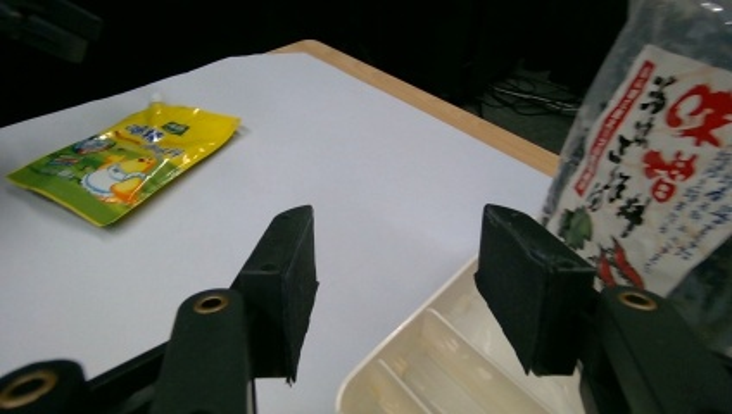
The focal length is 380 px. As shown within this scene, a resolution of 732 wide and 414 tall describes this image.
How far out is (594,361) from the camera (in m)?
0.07

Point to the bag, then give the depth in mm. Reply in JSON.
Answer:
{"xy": [656, 145], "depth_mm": 177}

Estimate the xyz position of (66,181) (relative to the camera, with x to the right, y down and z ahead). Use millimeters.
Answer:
(-298, -25, 371)

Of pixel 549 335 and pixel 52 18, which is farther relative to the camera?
pixel 52 18

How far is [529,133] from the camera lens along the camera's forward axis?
1670 millimetres

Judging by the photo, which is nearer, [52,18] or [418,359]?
[418,359]

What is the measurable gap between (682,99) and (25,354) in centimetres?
43.7

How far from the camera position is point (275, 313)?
71mm

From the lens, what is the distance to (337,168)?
43.3 centimetres

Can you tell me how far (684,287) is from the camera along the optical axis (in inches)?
6.07

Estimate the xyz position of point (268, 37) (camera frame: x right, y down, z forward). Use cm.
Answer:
(-33.7, -59.2, 130.0)

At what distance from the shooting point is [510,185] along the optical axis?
1.375 ft

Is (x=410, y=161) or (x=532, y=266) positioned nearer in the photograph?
(x=532, y=266)

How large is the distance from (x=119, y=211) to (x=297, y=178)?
17.5cm

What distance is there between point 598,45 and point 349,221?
1.96 meters

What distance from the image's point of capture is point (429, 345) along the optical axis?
265mm

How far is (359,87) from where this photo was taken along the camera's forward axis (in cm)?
56.7

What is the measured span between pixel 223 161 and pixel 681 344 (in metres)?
0.44
